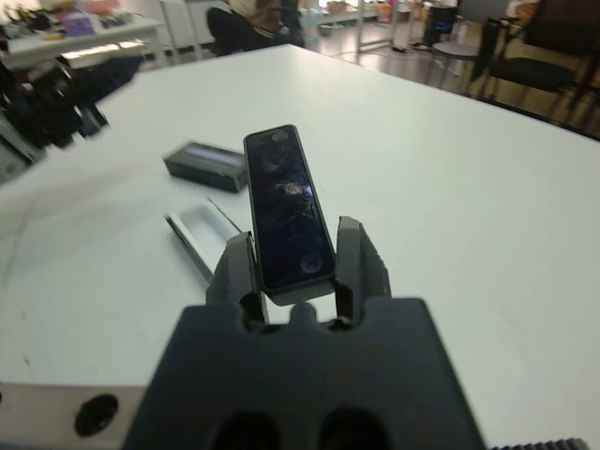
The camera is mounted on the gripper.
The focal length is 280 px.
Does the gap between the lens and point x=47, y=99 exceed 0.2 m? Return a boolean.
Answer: true
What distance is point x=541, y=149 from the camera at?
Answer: 40.9 cm
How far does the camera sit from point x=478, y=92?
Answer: 219.7 cm
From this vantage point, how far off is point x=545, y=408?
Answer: 17.8 cm
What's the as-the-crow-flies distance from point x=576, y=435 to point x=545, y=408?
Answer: 2.2 cm
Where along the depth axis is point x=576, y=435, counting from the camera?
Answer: 16.6 cm
